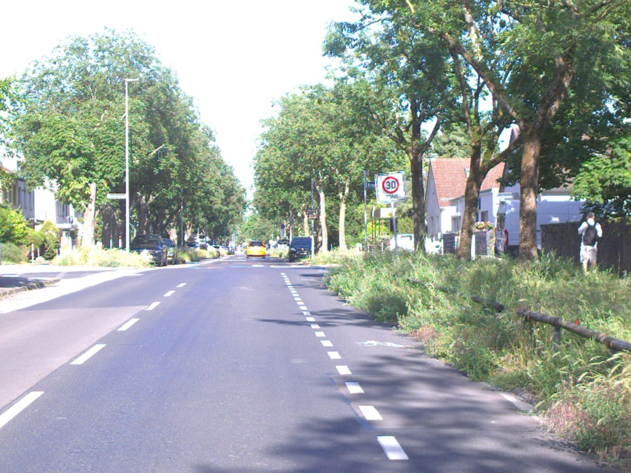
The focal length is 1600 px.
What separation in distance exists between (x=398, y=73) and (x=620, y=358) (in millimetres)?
30121

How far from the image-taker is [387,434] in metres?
11.4

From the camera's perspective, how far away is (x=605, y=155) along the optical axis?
141ft

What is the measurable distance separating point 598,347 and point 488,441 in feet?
10.2

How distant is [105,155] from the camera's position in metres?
74.1

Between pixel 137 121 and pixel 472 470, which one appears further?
pixel 137 121

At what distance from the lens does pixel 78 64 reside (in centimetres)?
7887

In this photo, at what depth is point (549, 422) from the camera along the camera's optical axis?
481 inches

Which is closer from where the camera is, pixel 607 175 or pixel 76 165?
pixel 607 175

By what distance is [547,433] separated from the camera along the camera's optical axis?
39.1ft

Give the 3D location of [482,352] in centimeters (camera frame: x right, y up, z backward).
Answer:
(173, -119, -1663)

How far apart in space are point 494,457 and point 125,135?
64604 millimetres

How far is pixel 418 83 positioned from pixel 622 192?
11394 mm

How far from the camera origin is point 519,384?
15137 millimetres

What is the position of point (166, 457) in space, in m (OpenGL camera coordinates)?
(-0.95, -1.40, -10.14)

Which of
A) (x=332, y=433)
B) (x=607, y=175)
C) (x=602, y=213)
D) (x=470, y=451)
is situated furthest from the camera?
(x=602, y=213)

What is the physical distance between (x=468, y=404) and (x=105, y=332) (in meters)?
9.42

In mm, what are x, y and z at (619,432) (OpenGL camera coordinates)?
(1988, -1272, -10504)

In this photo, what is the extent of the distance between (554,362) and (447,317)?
297 inches

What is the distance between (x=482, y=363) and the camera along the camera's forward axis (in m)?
16.5

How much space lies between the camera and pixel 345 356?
1863 centimetres

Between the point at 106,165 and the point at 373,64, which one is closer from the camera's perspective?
the point at 373,64

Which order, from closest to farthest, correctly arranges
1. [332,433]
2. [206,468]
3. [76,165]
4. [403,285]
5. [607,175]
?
[206,468]
[332,433]
[403,285]
[607,175]
[76,165]
